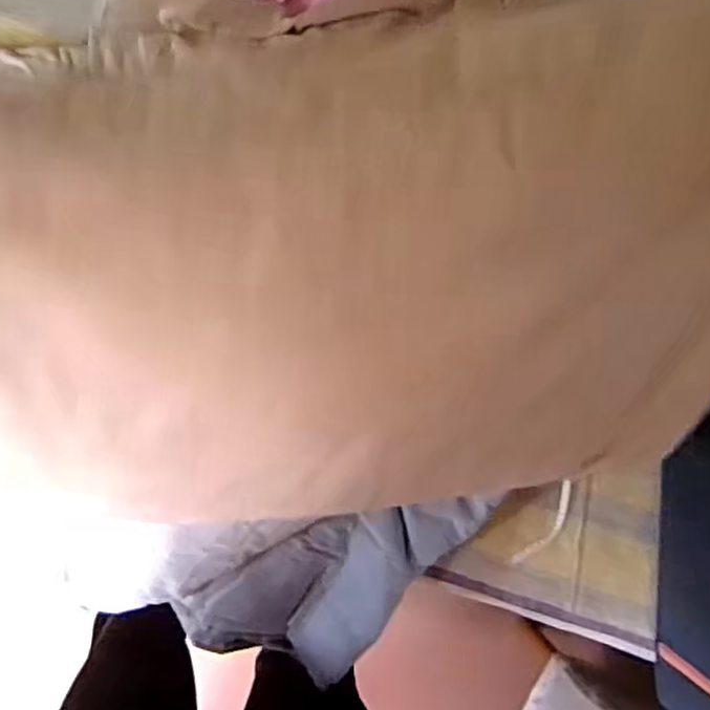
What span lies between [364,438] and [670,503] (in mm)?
464

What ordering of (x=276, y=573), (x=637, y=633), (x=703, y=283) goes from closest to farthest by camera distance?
(x=703, y=283), (x=276, y=573), (x=637, y=633)

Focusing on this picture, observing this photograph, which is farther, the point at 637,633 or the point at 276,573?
the point at 637,633

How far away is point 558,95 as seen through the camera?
31.1 centimetres

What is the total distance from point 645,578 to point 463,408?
0.46 meters

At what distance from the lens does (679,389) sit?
503 millimetres

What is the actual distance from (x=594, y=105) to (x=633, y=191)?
0.06m

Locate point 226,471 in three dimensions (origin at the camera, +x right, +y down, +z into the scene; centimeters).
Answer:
(-9.5, 8.0, 46.8)

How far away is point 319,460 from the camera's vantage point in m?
0.47

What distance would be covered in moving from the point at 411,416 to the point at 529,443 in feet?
0.34

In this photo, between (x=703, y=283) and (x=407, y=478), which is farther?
(x=407, y=478)

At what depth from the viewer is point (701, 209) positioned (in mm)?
377

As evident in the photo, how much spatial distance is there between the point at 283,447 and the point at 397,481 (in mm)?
99

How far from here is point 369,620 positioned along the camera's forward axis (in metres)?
0.70

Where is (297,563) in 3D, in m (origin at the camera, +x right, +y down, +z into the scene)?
(-0.061, 0.193, 0.648)

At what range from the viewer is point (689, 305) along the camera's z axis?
1.450 feet

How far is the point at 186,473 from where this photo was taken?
0.46 metres

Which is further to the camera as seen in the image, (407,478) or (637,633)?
(637,633)

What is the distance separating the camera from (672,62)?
322 millimetres

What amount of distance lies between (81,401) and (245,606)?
13.27 inches

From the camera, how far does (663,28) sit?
319 millimetres

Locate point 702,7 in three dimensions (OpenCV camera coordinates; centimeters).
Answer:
(15.6, -16.2, 32.2)

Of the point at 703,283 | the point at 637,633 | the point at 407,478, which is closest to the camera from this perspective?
the point at 703,283
